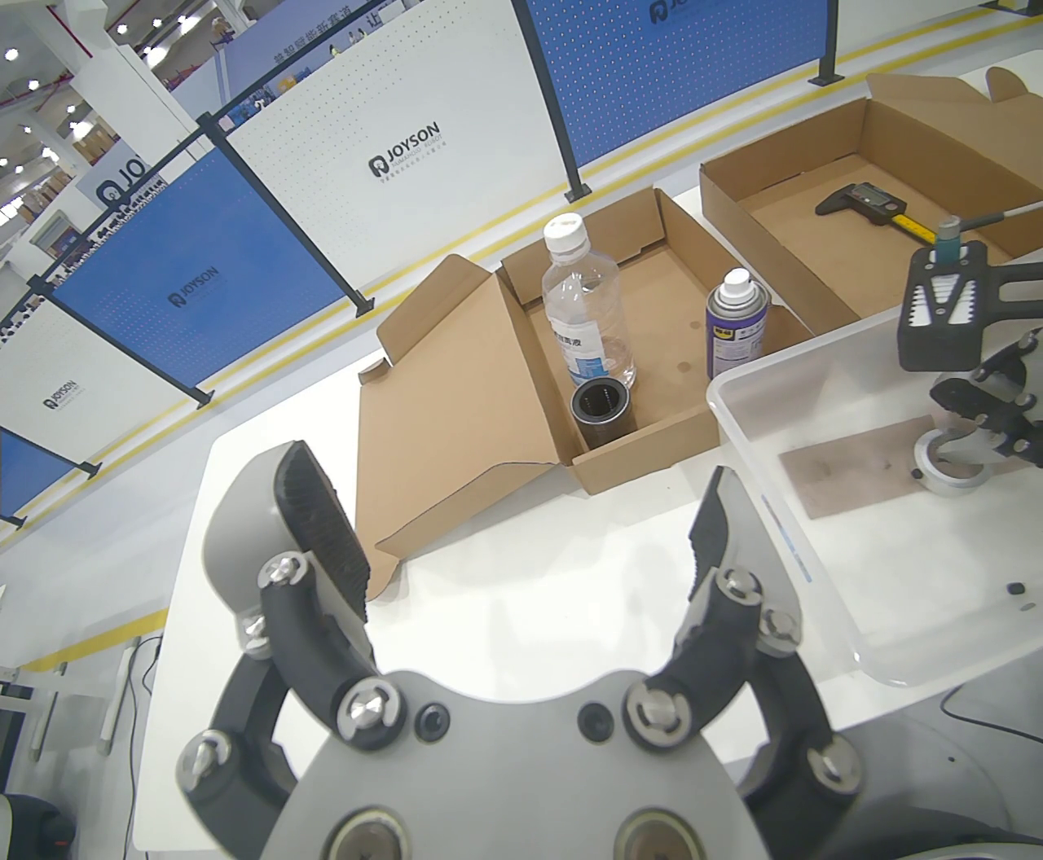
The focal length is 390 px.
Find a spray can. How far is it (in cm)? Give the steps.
Pixel: (737, 322)
Endpoints: (706, 323), (765, 323)
Size in the image = 765 - 706 = 59 px
Physical size: about 4.3 cm
Depth = focal length * physical size / size in the image = 390 * 4.3 / 59 = 28.4 cm
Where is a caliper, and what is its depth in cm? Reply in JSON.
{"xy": [869, 201], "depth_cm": 38.5}
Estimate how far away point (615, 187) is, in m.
2.07
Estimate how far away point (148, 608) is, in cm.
192.8
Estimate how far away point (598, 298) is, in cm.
30.8
